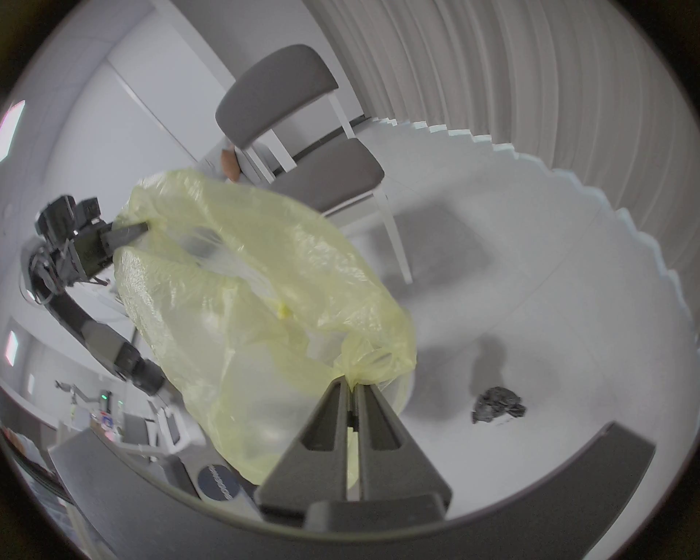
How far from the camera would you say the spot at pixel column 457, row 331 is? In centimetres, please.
52.2
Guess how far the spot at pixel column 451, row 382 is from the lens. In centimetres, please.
46.0
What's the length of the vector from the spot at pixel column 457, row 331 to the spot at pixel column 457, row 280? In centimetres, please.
18.2
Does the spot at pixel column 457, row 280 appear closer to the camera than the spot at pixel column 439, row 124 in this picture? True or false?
true
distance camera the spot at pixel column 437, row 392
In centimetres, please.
46.4
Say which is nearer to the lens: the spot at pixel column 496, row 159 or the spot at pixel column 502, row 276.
spot at pixel column 502, row 276
